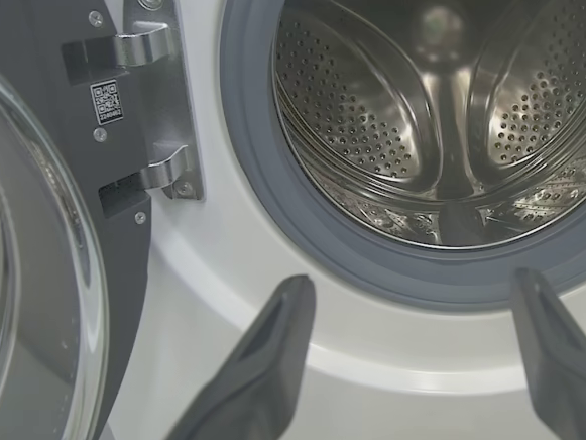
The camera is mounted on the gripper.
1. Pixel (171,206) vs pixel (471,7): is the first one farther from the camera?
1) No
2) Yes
1
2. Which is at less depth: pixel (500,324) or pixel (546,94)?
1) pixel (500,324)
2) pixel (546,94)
1
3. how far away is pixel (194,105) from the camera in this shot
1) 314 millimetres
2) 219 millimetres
1
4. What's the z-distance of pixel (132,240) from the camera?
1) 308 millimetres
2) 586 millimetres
1
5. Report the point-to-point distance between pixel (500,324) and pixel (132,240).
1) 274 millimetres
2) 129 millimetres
1
